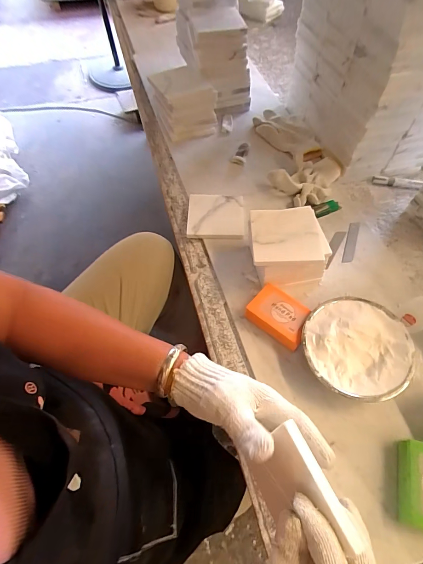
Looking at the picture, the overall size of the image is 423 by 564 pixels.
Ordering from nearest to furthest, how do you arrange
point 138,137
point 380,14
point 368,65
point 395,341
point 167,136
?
1. point 395,341
2. point 380,14
3. point 368,65
4. point 167,136
5. point 138,137

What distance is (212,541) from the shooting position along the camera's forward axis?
37.77 inches

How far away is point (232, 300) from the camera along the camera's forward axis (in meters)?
0.51

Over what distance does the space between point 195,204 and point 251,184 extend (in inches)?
5.17

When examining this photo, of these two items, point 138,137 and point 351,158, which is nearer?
point 351,158

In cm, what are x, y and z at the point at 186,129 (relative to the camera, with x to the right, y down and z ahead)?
(-4.7, -33.0, 75.5)

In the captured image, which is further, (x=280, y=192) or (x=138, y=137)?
(x=138, y=137)

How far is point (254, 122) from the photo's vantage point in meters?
0.77

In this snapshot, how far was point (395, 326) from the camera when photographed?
42.3cm

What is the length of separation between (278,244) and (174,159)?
385 millimetres

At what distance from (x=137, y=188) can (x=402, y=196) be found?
1.74m

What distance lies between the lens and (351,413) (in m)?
0.39

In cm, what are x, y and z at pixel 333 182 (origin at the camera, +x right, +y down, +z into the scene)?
(25.5, -19.8, 65.0)

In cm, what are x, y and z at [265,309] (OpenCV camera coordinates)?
(8.3, 4.3, 45.4)

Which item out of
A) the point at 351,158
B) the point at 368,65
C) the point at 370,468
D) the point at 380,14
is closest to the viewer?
the point at 370,468

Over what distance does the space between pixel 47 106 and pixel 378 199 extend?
8.090ft

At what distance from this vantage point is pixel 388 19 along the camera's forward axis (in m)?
0.48

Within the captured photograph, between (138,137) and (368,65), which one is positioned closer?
(368,65)

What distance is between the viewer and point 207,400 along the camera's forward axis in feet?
0.94

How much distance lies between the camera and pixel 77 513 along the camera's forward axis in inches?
11.07

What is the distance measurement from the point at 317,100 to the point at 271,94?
0.18m

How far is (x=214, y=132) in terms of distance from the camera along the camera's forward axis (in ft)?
2.54

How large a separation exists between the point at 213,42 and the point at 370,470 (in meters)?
0.80
